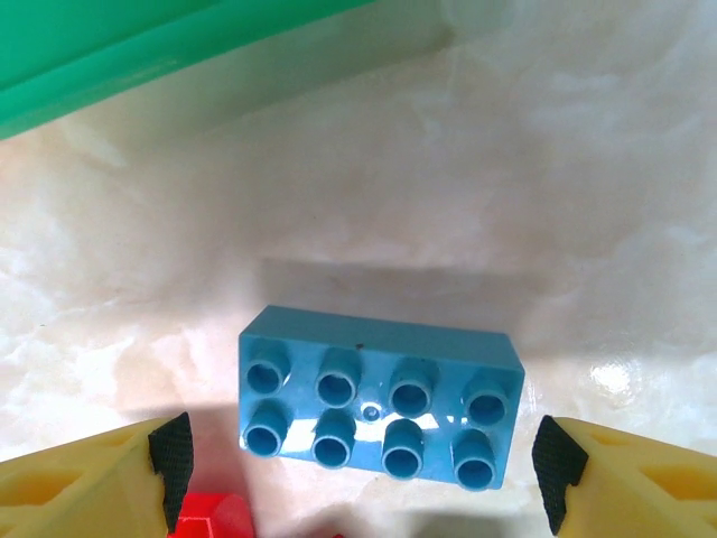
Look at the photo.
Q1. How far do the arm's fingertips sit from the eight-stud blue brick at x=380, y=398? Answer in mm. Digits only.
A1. 11

